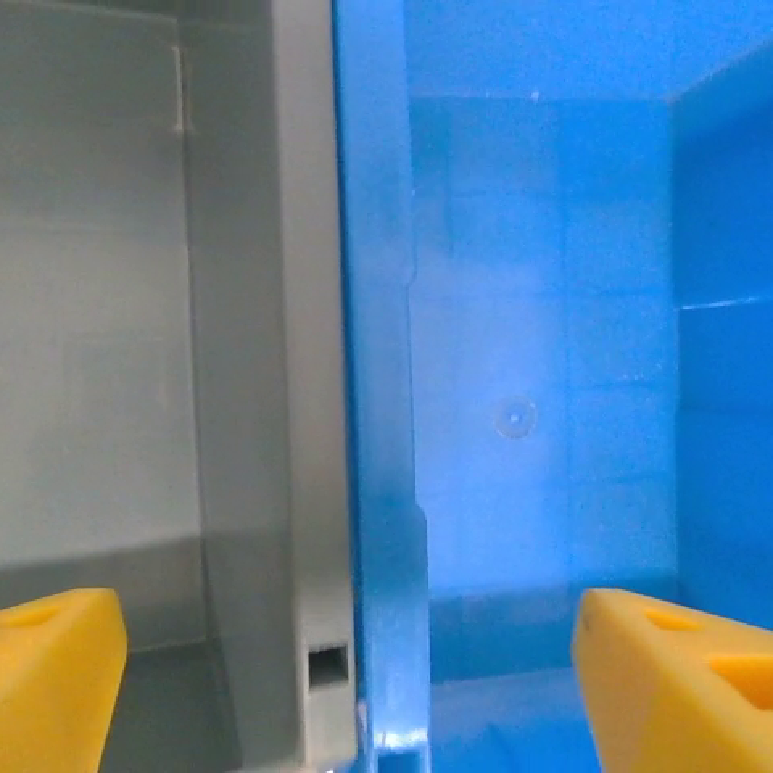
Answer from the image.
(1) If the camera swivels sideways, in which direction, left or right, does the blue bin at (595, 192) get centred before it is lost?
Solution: right
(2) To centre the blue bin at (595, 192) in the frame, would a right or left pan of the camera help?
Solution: right
